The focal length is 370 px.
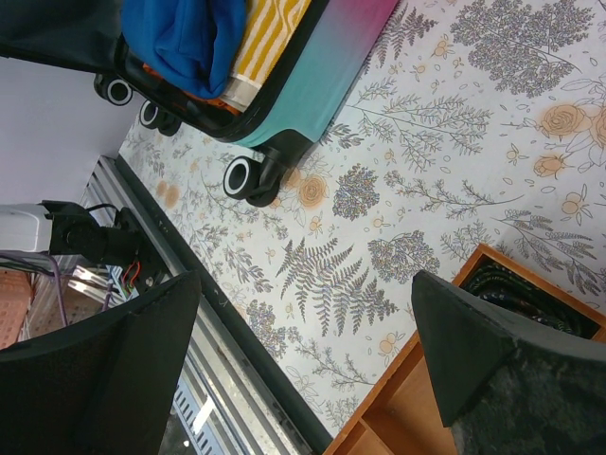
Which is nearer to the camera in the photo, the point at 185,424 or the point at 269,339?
the point at 269,339

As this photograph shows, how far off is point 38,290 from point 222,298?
2.131ft

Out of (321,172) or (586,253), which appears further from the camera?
(321,172)

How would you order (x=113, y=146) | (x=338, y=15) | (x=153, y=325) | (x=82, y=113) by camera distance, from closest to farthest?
1. (x=153, y=325)
2. (x=338, y=15)
3. (x=82, y=113)
4. (x=113, y=146)

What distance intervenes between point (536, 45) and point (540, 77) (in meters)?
0.031

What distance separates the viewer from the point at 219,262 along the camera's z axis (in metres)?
0.517

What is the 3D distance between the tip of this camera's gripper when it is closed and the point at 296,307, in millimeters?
282

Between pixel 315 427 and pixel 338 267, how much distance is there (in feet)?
0.555

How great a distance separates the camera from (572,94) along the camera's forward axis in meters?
0.300

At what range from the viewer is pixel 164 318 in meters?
0.114

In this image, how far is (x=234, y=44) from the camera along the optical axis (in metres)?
0.417

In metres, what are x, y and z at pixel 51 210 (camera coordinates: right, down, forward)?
(-0.364, -0.030, 0.525)

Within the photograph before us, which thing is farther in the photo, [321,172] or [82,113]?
[82,113]

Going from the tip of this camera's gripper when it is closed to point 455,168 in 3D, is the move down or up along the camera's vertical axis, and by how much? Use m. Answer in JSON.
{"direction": "up", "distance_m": 0.078}

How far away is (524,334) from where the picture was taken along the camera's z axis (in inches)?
3.21

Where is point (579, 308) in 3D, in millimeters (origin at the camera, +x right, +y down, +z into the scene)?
(172, 48, 232)

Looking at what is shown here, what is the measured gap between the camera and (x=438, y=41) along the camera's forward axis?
382mm

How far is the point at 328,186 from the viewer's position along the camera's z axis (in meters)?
0.430

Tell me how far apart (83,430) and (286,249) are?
0.375 metres

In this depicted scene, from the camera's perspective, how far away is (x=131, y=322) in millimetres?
93

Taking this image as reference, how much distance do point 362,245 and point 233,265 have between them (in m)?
0.194

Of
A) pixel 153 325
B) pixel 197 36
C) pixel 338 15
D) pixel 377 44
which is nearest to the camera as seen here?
pixel 153 325

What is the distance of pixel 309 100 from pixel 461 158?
0.542 feet

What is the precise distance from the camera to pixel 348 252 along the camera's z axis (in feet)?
1.300

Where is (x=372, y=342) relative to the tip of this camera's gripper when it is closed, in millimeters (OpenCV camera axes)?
(65, 89, 212)

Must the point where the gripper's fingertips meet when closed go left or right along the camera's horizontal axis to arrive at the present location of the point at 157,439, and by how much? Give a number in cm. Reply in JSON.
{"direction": "left", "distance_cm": 4.4}

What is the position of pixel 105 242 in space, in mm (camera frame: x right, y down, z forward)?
(-316, 16, 579)
